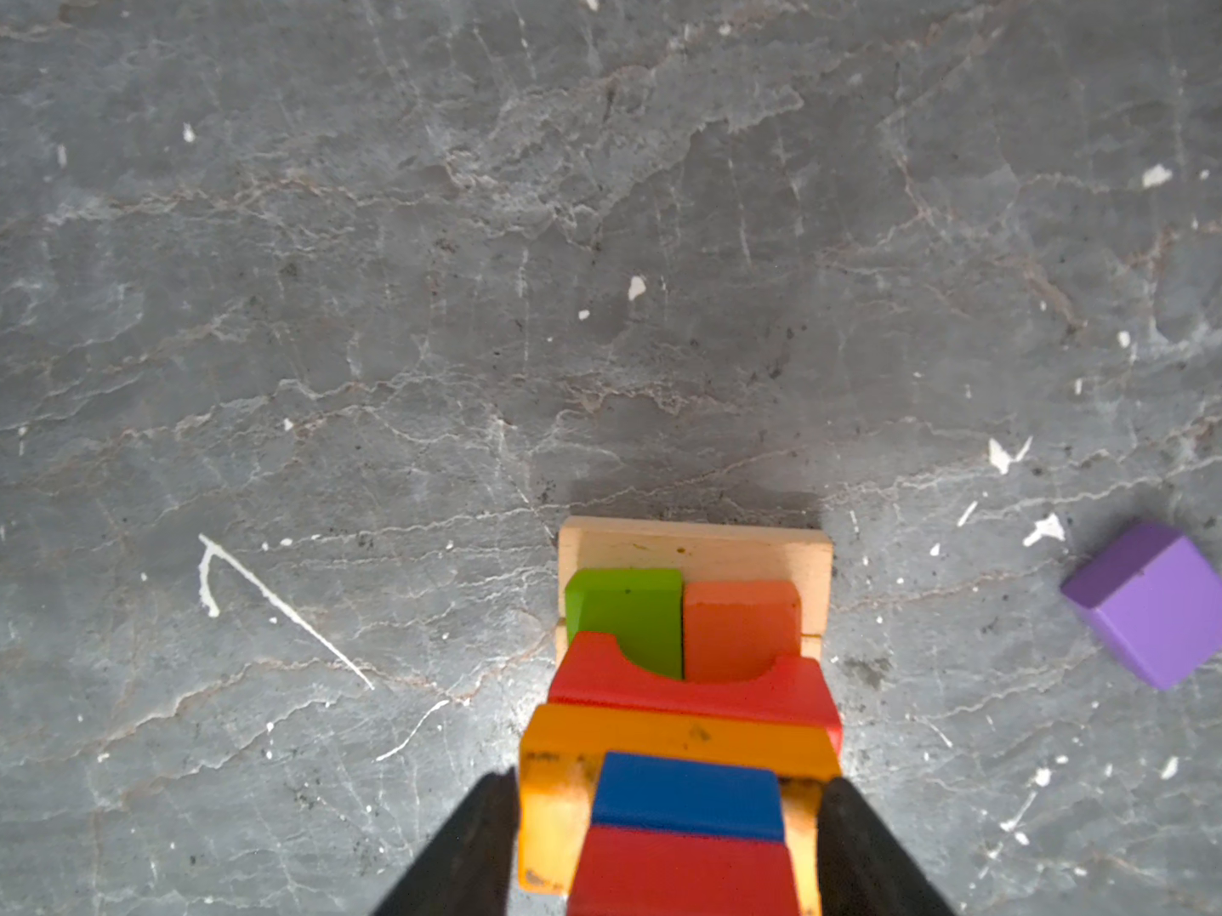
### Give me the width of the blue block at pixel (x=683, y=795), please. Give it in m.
0.011 metres

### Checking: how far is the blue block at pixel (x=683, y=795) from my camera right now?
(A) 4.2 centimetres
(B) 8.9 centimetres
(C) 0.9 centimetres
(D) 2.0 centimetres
B

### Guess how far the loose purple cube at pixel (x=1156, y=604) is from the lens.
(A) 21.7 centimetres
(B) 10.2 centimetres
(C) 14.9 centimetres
C

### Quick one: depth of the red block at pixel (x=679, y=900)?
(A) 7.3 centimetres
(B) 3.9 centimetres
A

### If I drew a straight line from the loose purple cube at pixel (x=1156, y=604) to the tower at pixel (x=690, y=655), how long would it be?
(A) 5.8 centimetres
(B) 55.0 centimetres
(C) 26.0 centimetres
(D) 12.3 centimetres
D

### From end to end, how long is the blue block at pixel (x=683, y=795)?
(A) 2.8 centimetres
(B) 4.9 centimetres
A

